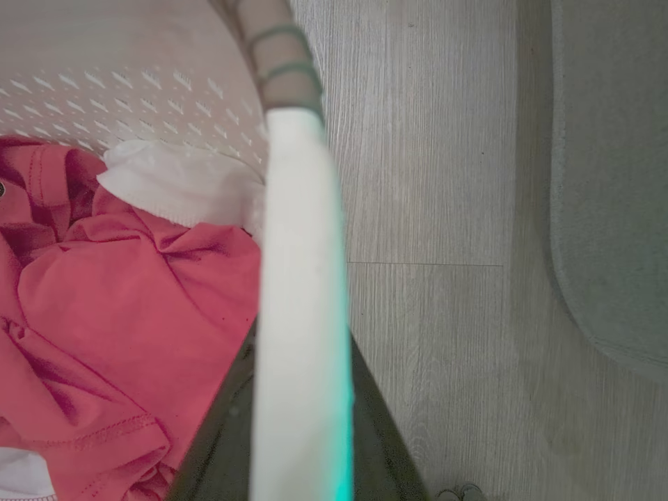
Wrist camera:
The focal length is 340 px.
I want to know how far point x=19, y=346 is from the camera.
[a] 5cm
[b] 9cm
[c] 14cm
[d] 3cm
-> [c]
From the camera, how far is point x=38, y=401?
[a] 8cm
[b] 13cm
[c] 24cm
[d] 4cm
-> [b]
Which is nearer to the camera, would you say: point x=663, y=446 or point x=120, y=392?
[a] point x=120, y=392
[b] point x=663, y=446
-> [a]
